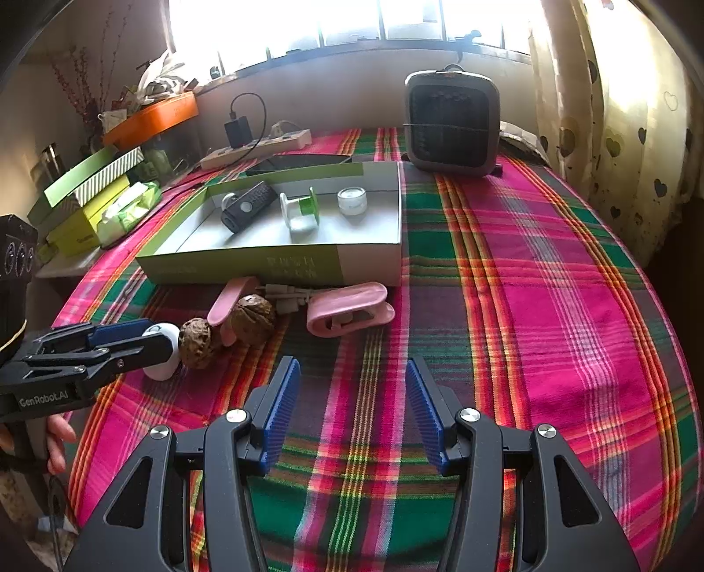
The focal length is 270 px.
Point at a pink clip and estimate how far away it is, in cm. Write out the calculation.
Pixel: (335, 312)
Edge pixels: (307, 319), (385, 301)
Size in pixels = √((385 − 307)² + (319 − 301)²) = 80 px
Actual size ≈ 4.3 cm
Depth = focal length × actual size ÷ size in pixels = 270 × 4.3 ÷ 80 = 14.5 cm
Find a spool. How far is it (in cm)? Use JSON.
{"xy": [299, 213], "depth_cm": 23.5}
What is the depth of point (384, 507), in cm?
9.0
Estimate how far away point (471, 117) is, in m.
0.232
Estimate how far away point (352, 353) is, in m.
0.150
